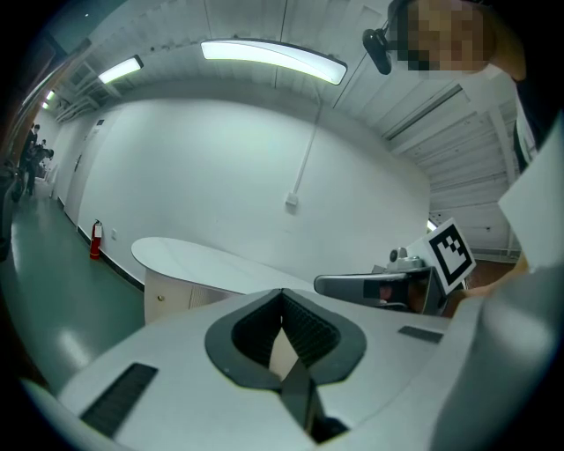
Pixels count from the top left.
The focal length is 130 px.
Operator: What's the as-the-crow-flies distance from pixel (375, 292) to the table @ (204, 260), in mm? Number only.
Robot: 783
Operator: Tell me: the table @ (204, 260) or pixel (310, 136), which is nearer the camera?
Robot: table @ (204, 260)
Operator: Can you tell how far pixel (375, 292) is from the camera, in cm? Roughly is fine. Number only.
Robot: 10
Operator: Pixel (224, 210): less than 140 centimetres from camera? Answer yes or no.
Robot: yes
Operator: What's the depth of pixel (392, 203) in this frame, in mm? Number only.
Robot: 1215
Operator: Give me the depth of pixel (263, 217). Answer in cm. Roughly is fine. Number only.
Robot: 105
